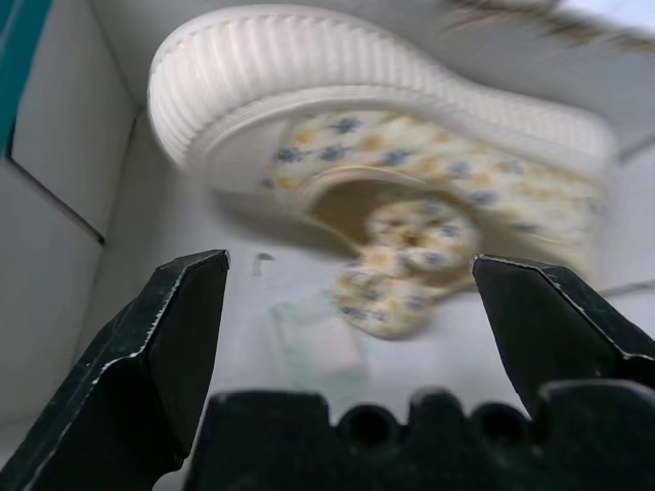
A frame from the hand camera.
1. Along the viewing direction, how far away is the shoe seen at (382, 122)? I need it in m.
Around 0.13 metres.
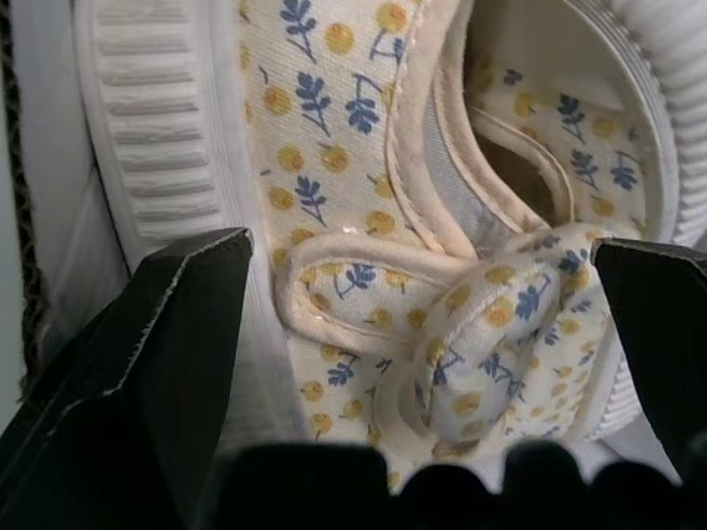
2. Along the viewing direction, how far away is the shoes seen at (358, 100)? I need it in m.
Around 0.10 metres.
